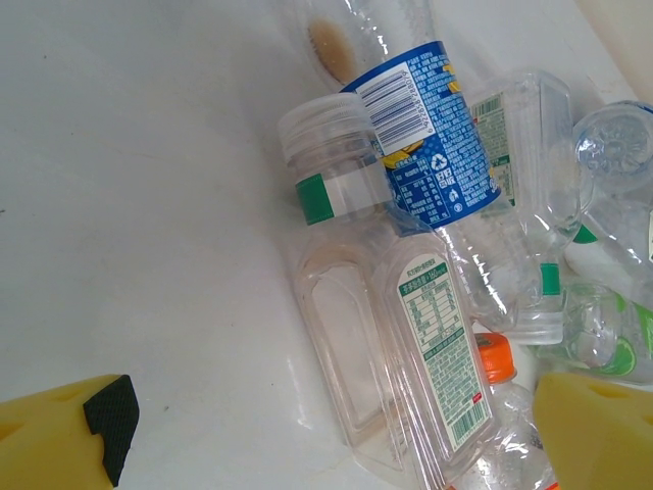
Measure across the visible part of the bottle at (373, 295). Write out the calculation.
True span ≈ 7.2 cm
Edges: (305, 320), (454, 268)
Span in the image = √((454 - 305)² + (320 - 268)²) = 158 px
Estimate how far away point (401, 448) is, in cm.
15.6
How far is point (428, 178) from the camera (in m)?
0.179
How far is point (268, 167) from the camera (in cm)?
18.8
